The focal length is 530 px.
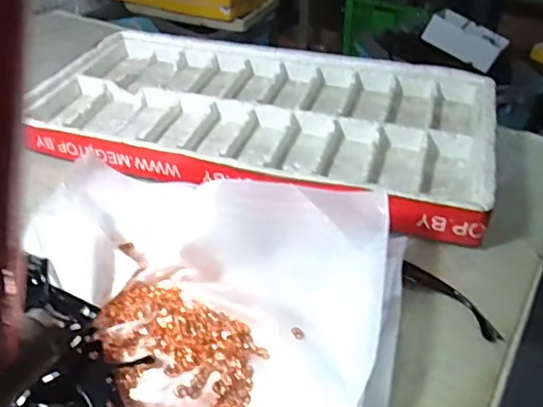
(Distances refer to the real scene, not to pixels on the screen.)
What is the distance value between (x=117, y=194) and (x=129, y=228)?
2.46 inches

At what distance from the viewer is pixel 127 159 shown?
0.767 metres

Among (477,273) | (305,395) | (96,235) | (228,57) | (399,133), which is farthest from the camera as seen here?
(228,57)

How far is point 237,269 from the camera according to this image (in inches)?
23.22

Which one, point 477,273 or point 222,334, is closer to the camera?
point 222,334

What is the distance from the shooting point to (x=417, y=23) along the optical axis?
2499 millimetres

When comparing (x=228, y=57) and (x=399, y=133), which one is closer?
(x=399, y=133)

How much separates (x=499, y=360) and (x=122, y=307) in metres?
0.384

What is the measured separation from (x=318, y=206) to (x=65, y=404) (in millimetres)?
315

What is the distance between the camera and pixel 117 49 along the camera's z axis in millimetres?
1023

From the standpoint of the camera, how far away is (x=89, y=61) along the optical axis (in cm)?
95.8

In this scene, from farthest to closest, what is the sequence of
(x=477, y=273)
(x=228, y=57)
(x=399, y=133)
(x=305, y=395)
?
(x=228, y=57) > (x=399, y=133) > (x=477, y=273) > (x=305, y=395)

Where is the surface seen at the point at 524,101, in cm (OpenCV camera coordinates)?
(103.2, -42.1, 221.0)

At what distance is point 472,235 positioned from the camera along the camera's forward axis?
65.2cm

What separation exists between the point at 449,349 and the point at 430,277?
8.6cm

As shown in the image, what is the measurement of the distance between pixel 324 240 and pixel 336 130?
259 mm

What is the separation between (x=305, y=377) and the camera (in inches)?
19.41

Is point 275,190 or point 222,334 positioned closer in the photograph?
point 222,334

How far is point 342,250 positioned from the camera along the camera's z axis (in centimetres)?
57.2

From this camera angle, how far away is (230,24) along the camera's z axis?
8.460 ft

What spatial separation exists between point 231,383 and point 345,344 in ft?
0.360

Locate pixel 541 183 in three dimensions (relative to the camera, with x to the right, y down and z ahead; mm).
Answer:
(379, -29, 768)

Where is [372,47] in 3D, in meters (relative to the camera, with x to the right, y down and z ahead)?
(0.471, -0.729, 2.460)
